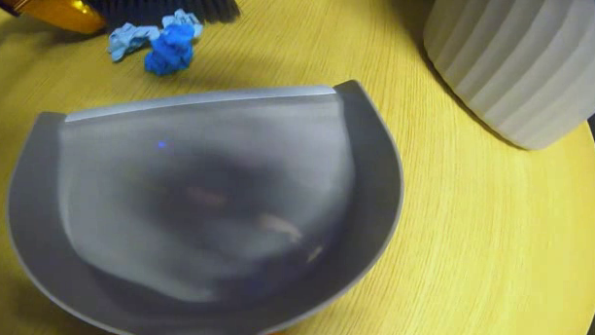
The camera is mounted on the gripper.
In terms of distance to the camera, between the trash at (161,43) and pixel (206,286) the larger belongs to the trash at (161,43).
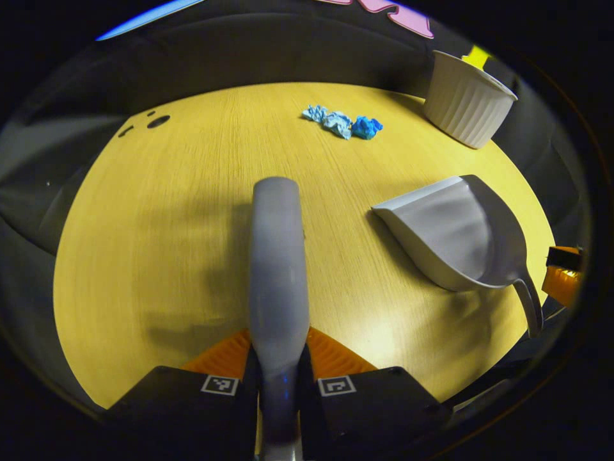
In terms of distance to the camera, between the small grey broom at (277,269) and pixel (227,319) the larger belongs to pixel (227,319).
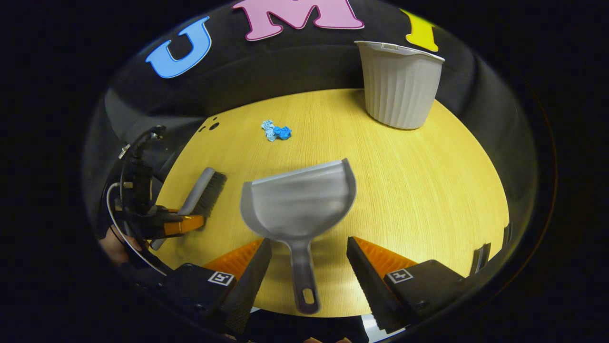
In terms of distance to the camera, between pixel (188,156) and the white ribbed garbage bin at (399,85) the larger belongs to pixel (188,156).
